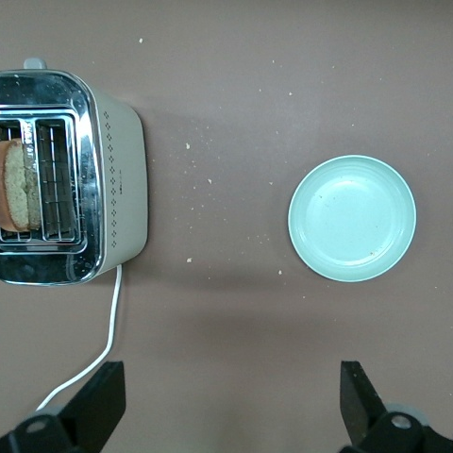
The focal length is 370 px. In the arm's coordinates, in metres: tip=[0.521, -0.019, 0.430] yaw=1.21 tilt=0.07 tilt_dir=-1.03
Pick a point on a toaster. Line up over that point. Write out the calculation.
Toaster: at (80, 136)
Spot straight below the gripper: (263, 229)
Error right in the image ~ -0.198 m
Error up in the image ~ 0.133 m
Image right, in the arm's axes = (cos(yaw), sin(yaw)) = (cos(1.21), sin(1.21)) = (0.353, 0.936)
Image up, in the arm's axes = (-sin(yaw), cos(yaw)) = (-0.936, 0.353)
Move = error right * image right + error up * image up = -0.198 * (0.353, 0.936) + 0.133 * (-0.936, 0.353) = (-0.194, -0.138) m
Goal = tip + move = (0.521, -0.019) + (-0.194, -0.138) = (0.327, -0.157) m
Length of the move = sqrt((-0.194)**2 + (-0.138)**2) = 0.238 m
Lined up before the move (within 0.02 m)? 0.238 >= 0.02, so no
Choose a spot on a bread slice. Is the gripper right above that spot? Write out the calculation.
Bread slice: at (11, 178)
Spot straight below the gripper: (263, 229)
Error right in the image ~ -0.263 m
Error up in the image ~ 0.088 m
Image right, in the arm's axes = (cos(yaw), sin(yaw)) = (cos(1.21), sin(1.21)) = (0.353, 0.936)
Image up, in the arm's axes = (-sin(yaw), cos(yaw)) = (-0.936, 0.353)
Move = error right * image right + error up * image up = -0.263 * (0.353, 0.936) + 0.088 * (-0.936, 0.353) = (-0.175, -0.215) m
Goal = tip + move = (0.521, -0.019) + (-0.175, -0.215) = (0.346, -0.234) m
Length of the move = sqrt((-0.175)**2 + (-0.215)**2) = 0.277 m
Lined up (within 0.02 m)? 0.277 >= 0.02, so no
